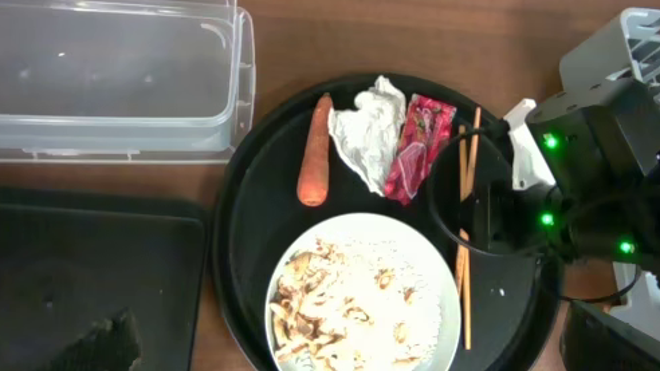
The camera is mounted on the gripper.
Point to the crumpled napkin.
column 366, row 133
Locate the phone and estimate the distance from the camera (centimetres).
Not in frame.
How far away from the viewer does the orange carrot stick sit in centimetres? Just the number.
44.7
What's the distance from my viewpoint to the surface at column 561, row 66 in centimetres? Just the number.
54.9
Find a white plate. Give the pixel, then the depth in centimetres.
column 420, row 360, 41.7cm
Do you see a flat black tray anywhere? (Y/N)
Y.
